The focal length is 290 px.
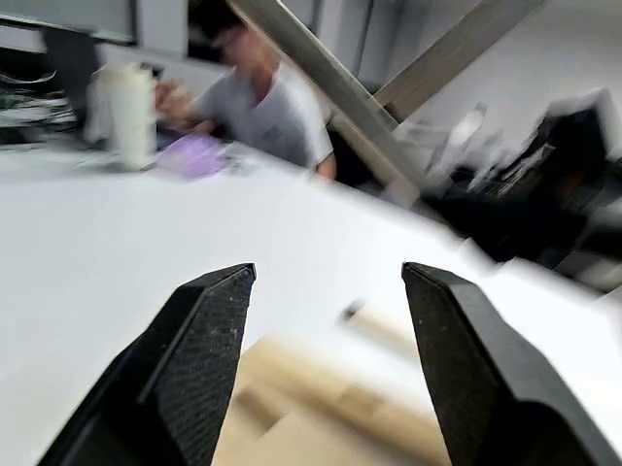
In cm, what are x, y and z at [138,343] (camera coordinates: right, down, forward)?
(-3.6, 1.8, 5.8)

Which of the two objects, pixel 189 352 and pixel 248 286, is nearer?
pixel 189 352

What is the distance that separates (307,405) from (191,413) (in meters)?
0.19

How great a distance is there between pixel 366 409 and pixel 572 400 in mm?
220

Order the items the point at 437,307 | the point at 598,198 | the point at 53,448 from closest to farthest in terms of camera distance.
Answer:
the point at 53,448, the point at 437,307, the point at 598,198

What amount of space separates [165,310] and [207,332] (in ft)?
0.03

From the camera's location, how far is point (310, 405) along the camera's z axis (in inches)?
9.11

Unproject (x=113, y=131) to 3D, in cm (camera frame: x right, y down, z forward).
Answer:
(-38.9, -22.7, 55.7)

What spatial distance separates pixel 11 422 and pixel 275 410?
0.594 ft

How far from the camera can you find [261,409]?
0.719 feet

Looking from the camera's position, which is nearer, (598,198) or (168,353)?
(168,353)

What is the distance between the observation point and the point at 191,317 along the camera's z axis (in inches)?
2.45

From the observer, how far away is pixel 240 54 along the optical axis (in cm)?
89.2

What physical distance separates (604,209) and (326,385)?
0.738 ft

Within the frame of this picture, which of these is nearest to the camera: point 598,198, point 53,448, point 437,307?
point 53,448

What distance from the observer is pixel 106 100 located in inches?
20.87

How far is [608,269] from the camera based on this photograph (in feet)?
0.57

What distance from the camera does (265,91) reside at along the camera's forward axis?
0.95 metres

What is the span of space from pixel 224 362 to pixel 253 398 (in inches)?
6.84

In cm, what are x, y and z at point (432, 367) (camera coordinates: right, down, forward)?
(2.9, 3.0, 7.5)

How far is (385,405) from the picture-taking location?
0.820ft

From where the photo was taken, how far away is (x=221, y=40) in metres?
0.87
